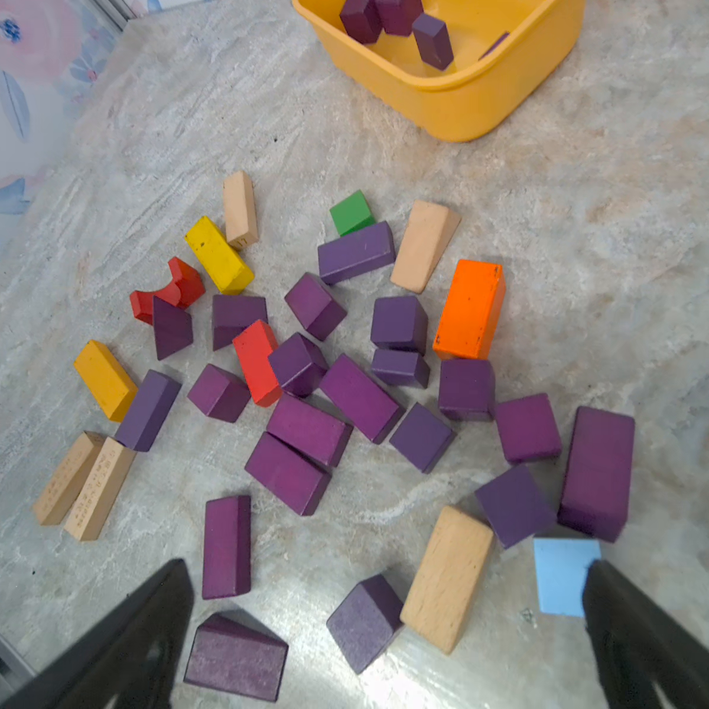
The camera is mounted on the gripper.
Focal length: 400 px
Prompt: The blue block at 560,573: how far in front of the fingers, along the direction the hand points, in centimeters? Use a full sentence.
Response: The gripper's remaining advance to be level with the blue block at 560,573 is 7.5 centimeters.

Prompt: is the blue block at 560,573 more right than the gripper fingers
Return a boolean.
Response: True

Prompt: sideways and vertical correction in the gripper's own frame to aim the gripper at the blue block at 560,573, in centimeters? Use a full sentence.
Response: Aligning the claw with the blue block at 560,573 in the gripper's frame takes 8.4 centimeters right and 9.9 centimeters down.

